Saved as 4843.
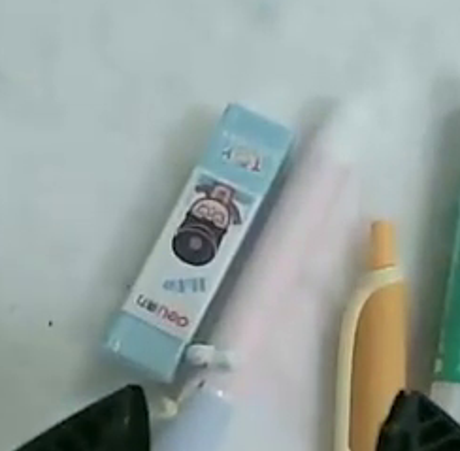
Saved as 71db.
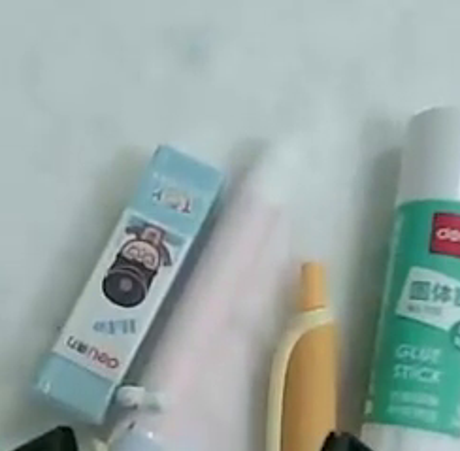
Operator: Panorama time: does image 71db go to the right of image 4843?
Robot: yes
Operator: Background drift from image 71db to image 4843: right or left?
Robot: right
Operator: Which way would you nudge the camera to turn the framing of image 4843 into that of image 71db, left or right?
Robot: right
